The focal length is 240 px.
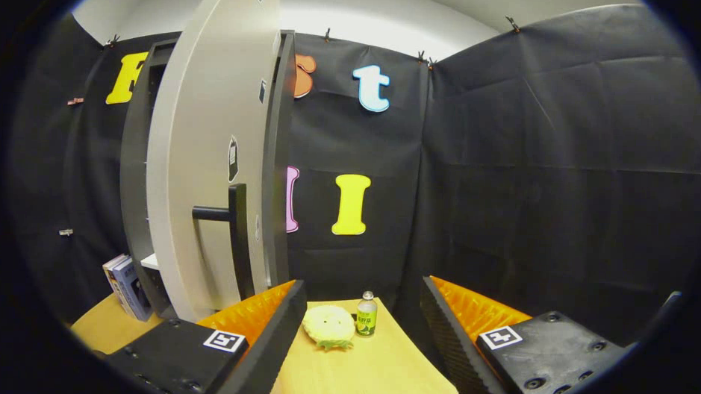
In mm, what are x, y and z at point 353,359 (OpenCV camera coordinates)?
(-2, 567, 585)

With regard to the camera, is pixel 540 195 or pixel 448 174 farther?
pixel 448 174

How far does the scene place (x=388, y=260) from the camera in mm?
1300

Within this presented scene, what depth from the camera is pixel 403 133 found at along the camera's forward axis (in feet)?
3.936

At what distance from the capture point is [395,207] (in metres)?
1.258

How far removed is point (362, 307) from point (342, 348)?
180 mm

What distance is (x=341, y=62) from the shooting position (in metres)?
1.038

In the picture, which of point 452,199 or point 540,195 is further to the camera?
point 452,199

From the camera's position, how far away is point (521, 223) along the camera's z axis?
705 mm

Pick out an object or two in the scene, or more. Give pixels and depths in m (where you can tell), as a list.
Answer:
- wooden table (346, 385)
- yellow slipper-like shoe (328, 326)
- dark bar handle (234, 236)
- small bottle (366, 315): 0.690 m
- shoe cabinet (139, 177)

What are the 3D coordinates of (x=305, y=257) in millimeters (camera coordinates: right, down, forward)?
(-223, 347, 1168)

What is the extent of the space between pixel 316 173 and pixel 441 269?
2.633 feet

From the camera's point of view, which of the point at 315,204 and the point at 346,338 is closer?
the point at 346,338

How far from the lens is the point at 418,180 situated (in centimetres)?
127.0

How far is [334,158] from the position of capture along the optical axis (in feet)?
3.676

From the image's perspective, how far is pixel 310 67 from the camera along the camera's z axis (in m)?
0.996

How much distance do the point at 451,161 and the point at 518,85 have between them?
521 mm

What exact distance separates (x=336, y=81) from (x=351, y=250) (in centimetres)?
96.2
